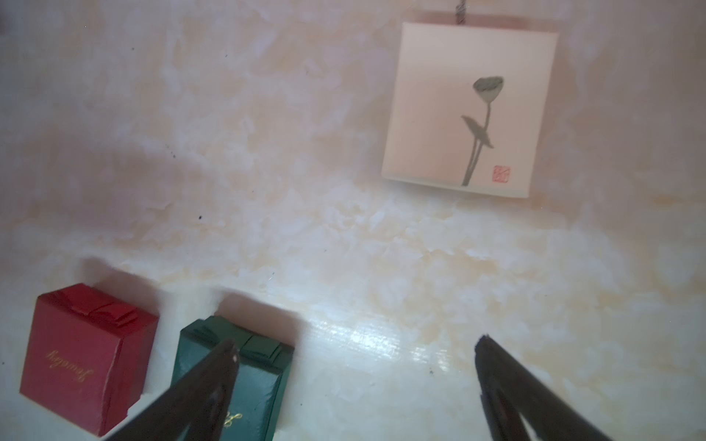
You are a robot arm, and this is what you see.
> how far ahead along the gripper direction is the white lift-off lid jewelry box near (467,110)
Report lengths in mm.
around 100 mm
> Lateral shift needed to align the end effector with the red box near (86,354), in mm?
212 mm left
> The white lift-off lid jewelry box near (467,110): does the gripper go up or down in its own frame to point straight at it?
up
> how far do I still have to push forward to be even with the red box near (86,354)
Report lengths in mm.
around 63 mm
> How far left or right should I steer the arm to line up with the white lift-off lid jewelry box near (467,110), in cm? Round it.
7 cm right
